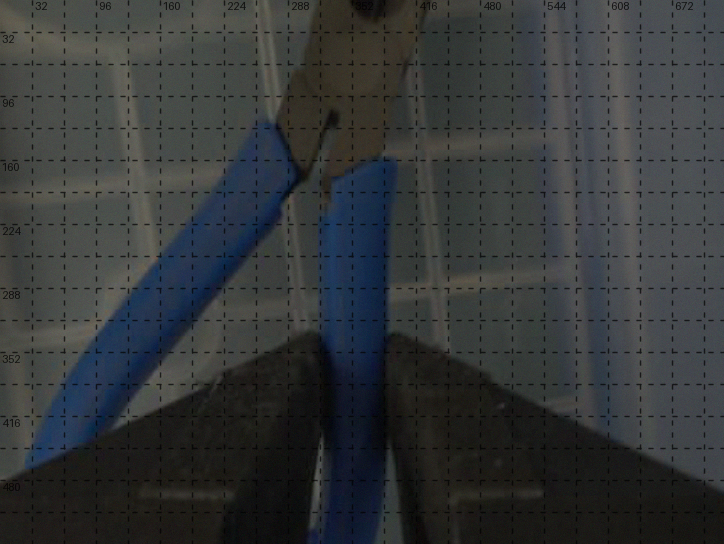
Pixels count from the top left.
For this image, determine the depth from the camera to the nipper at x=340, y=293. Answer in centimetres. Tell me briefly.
About 14.0 centimetres.

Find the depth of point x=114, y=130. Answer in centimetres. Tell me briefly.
That's 18.0 centimetres.

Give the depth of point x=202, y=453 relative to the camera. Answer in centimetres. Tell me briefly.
10.1 centimetres or so.

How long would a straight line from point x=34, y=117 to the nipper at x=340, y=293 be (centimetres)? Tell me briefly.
My estimate is 7.0 centimetres.

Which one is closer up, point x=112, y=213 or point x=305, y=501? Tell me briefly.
Point x=305, y=501 is closer.

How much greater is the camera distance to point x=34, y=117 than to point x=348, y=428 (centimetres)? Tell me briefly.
Roughly 4.0 centimetres.

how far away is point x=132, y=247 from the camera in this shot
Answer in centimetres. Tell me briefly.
Around 18.1 centimetres.

